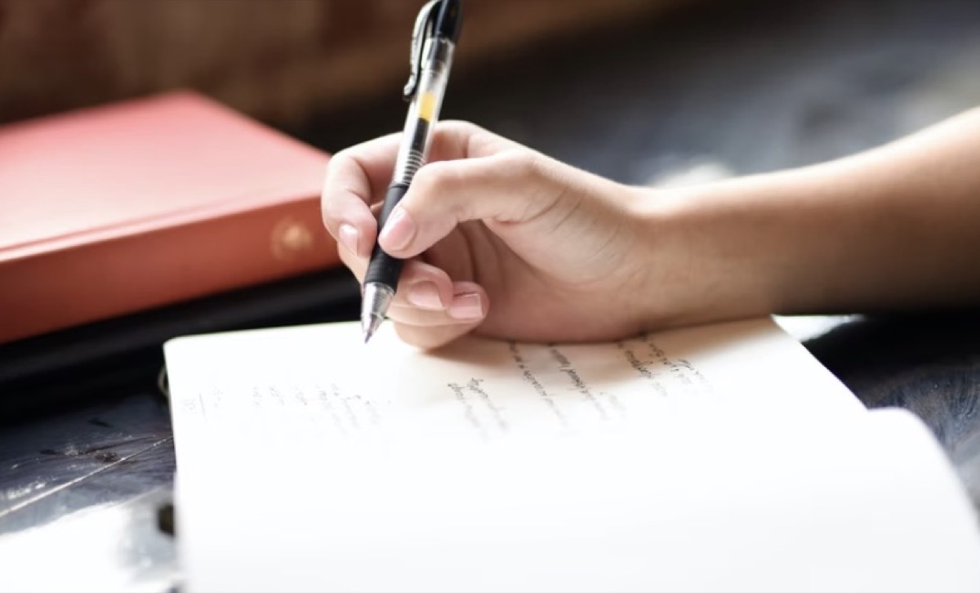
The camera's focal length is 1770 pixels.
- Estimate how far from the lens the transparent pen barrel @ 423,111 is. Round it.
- 26 inches
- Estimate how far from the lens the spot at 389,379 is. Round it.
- 25 inches
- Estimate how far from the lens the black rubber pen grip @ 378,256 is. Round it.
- 25 inches
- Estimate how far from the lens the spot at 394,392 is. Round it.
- 25 inches
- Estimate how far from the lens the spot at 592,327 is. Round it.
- 27 inches
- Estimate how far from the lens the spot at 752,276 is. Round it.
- 27 inches
